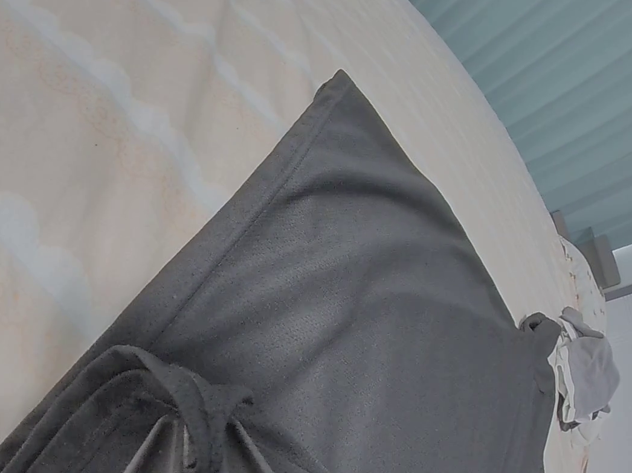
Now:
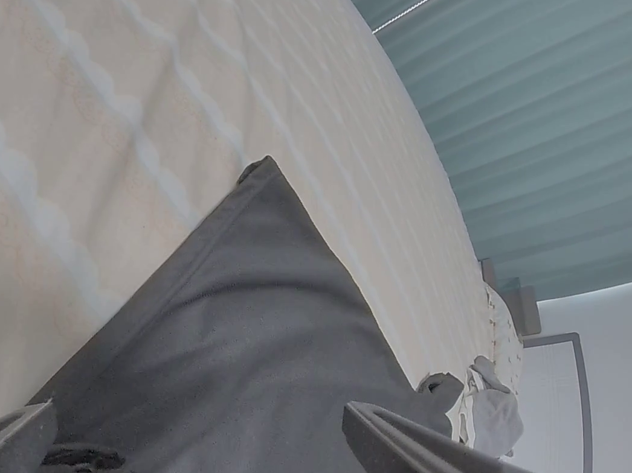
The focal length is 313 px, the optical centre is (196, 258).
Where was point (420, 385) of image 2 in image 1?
[521, 324]
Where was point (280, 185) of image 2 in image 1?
[356, 97]
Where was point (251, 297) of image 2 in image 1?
[353, 200]
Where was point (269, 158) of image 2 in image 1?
[341, 72]
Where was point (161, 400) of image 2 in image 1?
[285, 296]
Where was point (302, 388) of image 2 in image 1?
[418, 303]
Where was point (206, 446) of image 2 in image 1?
[336, 356]
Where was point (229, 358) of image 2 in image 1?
[344, 258]
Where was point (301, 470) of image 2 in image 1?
[429, 396]
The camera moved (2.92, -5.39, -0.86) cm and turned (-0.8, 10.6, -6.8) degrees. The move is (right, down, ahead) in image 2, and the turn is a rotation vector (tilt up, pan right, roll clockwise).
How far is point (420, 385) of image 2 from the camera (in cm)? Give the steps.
Match in image 1: (521, 324)
Lens distortion: too large to triangulate
Depth ≈ 38.3 cm
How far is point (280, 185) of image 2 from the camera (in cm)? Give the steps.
Match in image 1: (356, 97)
Lens distortion: too large to triangulate
Depth ≈ 23.0 cm
